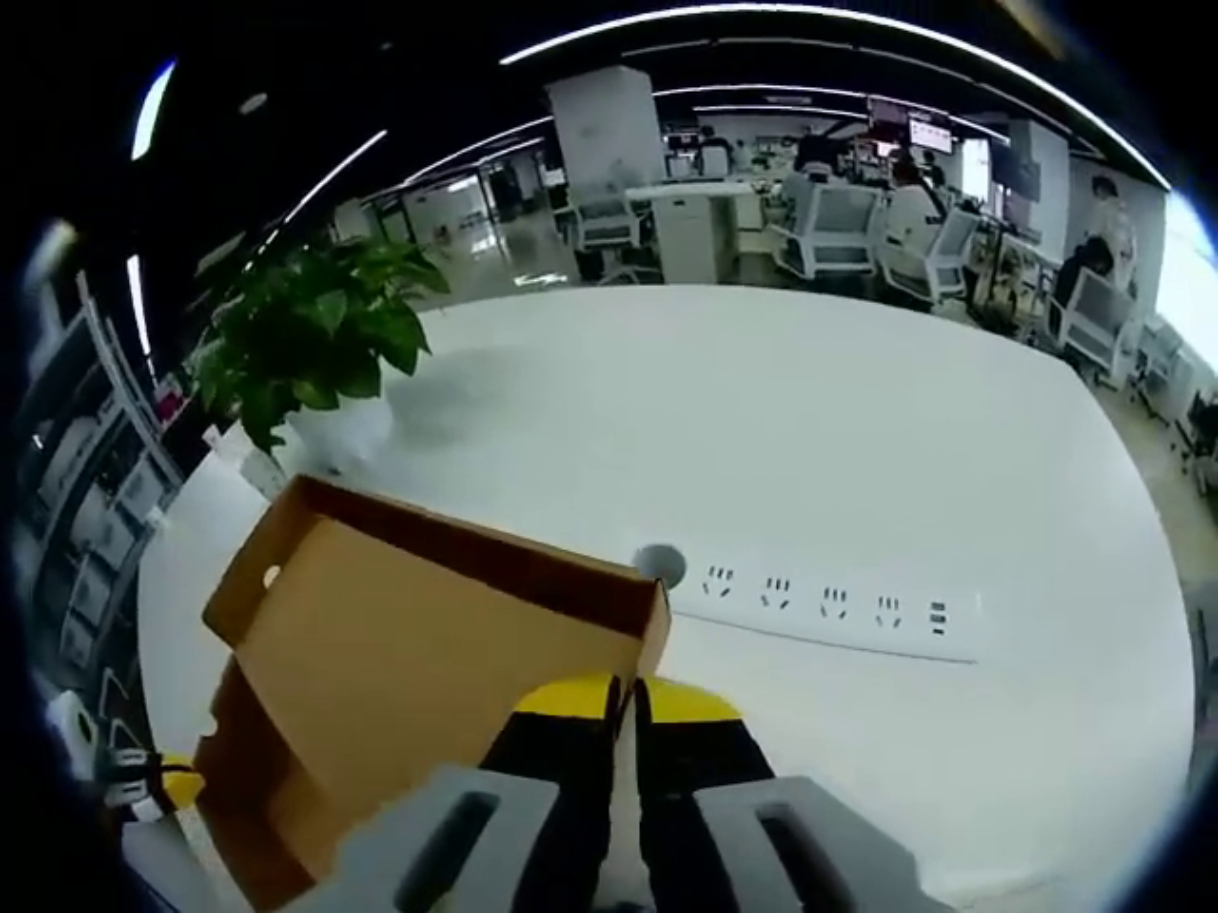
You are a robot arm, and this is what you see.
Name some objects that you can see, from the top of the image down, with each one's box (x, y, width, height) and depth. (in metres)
1. white office chair: [700, 146, 31, 33]; 3.509 m
2. white office chair: [666, 156, 27, 23]; 3.766 m
3. white office chair: [771, 175, 110, 105]; 1.625 m
4. white desk: [626, 181, 133, 102]; 2.248 m
5. white office chair: [571, 194, 91, 91]; 2.455 m
6. white power strip: [670, 559, 316, 105]; 0.241 m

